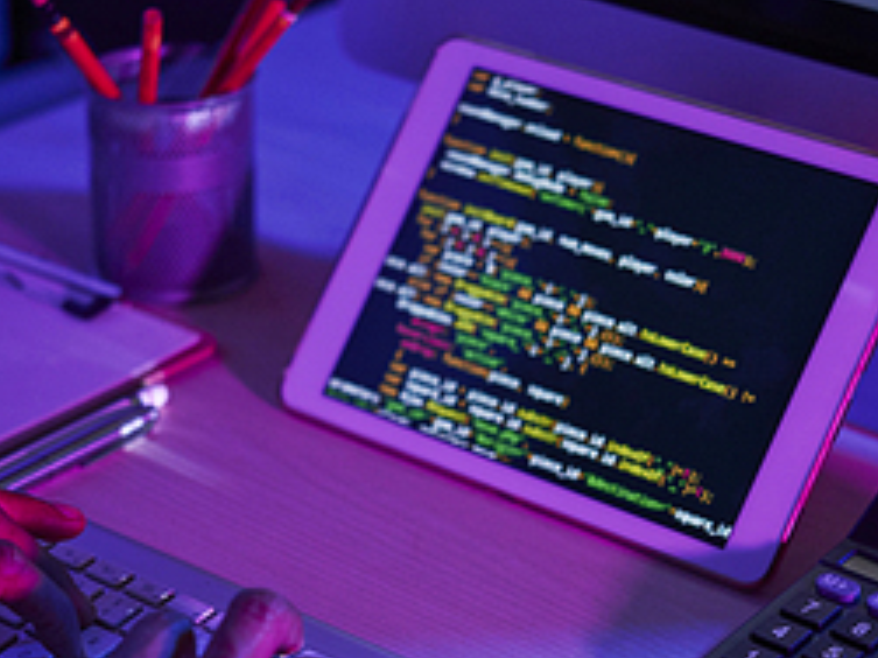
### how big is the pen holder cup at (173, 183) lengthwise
0.099 meters

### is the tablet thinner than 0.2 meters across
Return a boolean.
true

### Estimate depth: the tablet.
0.722 meters

